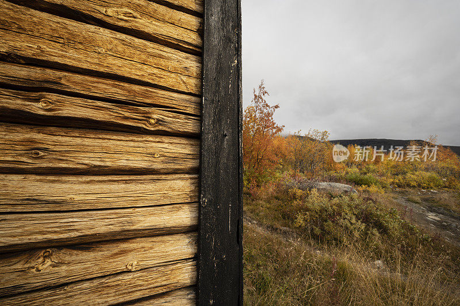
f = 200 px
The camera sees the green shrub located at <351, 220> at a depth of 321.7 cm.
